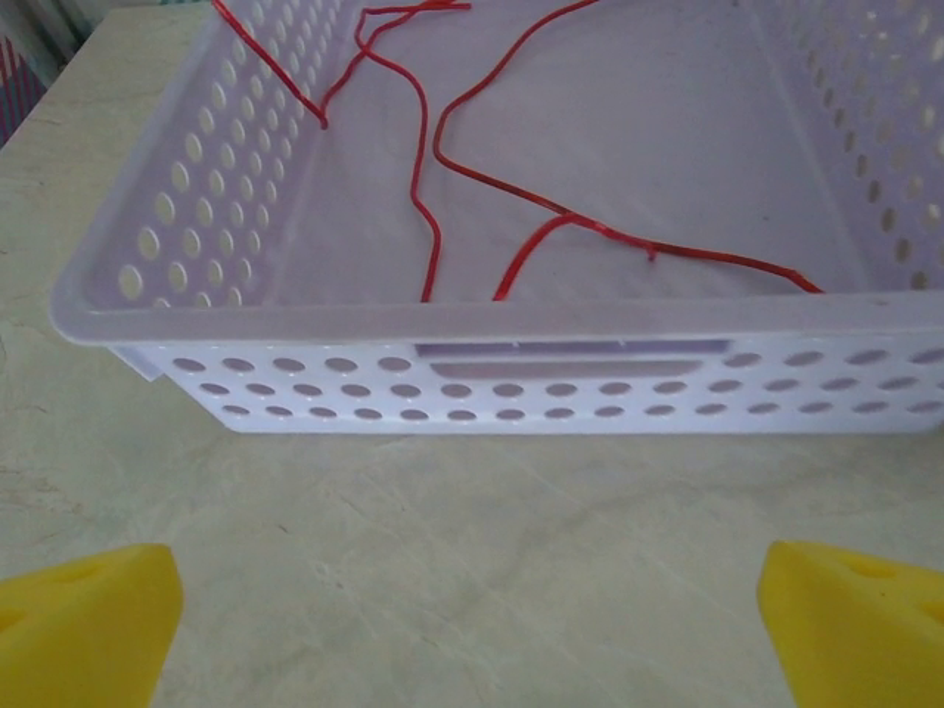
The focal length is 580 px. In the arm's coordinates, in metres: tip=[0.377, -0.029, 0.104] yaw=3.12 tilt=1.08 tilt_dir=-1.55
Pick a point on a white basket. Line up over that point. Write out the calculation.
White basket: pixel (247, 266)
Spot straight below the gripper: (492, 659)
Error right in the image ≈ -0.089 m
Error up in the image ≈ 0.134 m
Image right, in the arm's axes = (cos(yaw), sin(yaw)) = (cos(3.12), sin(3.12)) = (-1.000, 0.022)
Image up, in the arm's axes = (-sin(yaw), cos(yaw)) = (-0.022, -1.000)
Move = error right · image right + error up · image up = -0.089 · (-1.000, 0.022) + 0.134 · (-0.022, -1.000) = (0.086, -0.136) m
Target = tip + move = (0.377, -0.029) + (0.086, -0.136) = (0.463, -0.165) m
Distance to move = √(0.086² + (-0.136)²) = 0.161 m
Already lined up (within 0.02 m)? 0.161 ≥ 0.02, so no
